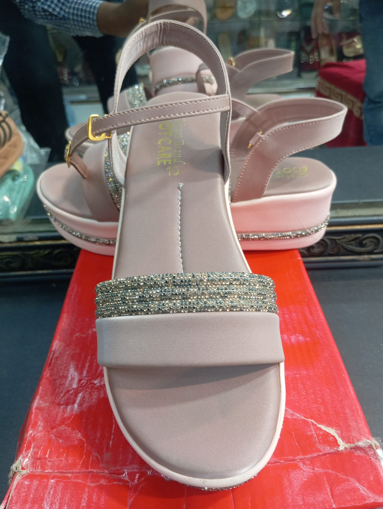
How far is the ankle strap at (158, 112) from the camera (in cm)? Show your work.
Edge pixels: (66, 158), (218, 51)
True size ~ 12.2 cm
Size in the image = sqrt((218 - 66)**2 + (158 - 51)**2) = 186 px
Focal length ~ 410 px
Depth = focal length * true size / size in the image = 410 * 12.2 / 186 = 26.9 cm
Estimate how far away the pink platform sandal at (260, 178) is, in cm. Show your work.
Edge pixels: (46, 207), (331, 198)
True size ~ 25.1 cm
Size in the image = sqrt((331 - 46)**2 + (207 - 198)**2) = 285 px
Depth = focal length * true size / size in the image = 410 * 25.1 / 285 = 36.1 cm
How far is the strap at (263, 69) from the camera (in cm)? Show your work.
Edge pixels: (230, 90), (293, 52)
True size ~ 8.7 cm
Size in the image = sqrt((293 - 230)**2 + (90 - 52)**2) = 74 px
Depth = focal length * true size / size in the image = 410 * 8.7 / 74 = 48.2 cm
